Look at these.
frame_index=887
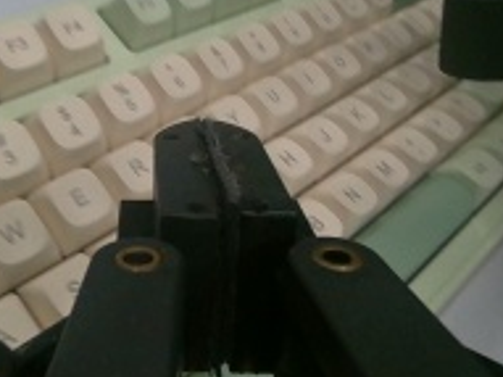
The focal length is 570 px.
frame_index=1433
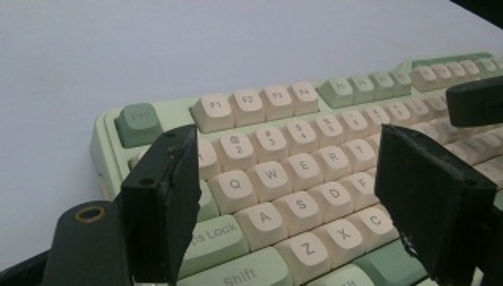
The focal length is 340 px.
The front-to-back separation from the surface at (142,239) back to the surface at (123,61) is eighteen centimetres.
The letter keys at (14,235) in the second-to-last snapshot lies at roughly twelve centimetres from the camera.
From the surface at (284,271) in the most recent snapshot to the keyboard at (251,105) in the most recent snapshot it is nine centimetres.
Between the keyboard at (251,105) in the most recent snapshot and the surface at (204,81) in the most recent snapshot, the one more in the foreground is the keyboard at (251,105) in the most recent snapshot.
